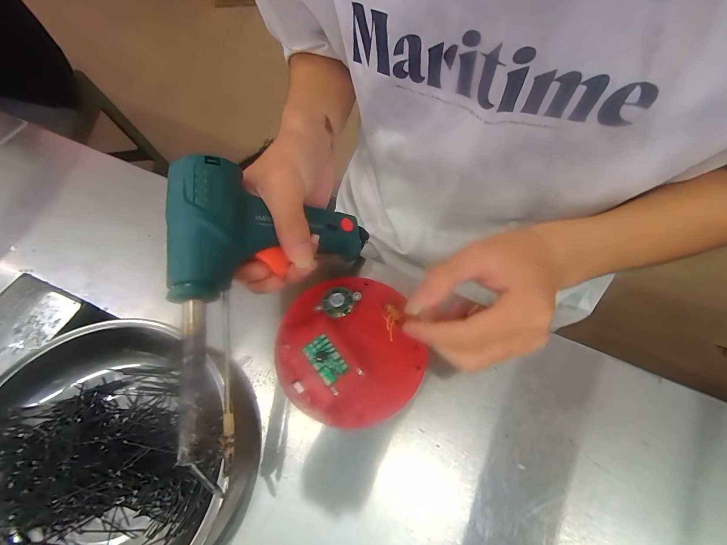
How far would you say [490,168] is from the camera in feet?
0.920

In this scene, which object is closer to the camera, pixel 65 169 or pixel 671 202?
pixel 671 202

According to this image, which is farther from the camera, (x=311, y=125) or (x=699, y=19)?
(x=311, y=125)

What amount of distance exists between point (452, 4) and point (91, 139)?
1.070 meters

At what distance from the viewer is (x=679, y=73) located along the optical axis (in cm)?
17.6

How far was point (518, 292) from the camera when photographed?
209 mm

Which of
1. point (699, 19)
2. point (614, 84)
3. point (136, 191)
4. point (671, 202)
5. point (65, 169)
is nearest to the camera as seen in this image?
point (699, 19)

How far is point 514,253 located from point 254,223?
0.178 meters

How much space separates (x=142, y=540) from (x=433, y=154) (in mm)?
366

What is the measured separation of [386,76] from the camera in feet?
0.861

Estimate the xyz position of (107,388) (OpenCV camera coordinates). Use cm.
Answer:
(-20.4, 9.3, 27.0)

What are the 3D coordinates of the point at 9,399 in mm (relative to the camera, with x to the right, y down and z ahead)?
(-256, 92, 245)

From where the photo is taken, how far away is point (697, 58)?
16.7 cm

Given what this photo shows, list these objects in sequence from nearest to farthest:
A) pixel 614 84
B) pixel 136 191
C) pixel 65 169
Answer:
pixel 614 84
pixel 65 169
pixel 136 191

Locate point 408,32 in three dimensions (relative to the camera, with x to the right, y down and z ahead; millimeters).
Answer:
(30, -160, 226)

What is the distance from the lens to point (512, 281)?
0.707 feet

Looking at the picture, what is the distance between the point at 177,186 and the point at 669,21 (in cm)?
26.8

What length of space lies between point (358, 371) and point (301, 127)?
0.199m

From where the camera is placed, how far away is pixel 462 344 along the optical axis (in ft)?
0.704

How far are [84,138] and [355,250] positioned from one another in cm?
97.1

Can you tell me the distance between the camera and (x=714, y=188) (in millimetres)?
261

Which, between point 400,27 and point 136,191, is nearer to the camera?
point 400,27

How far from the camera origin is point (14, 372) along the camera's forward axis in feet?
0.811
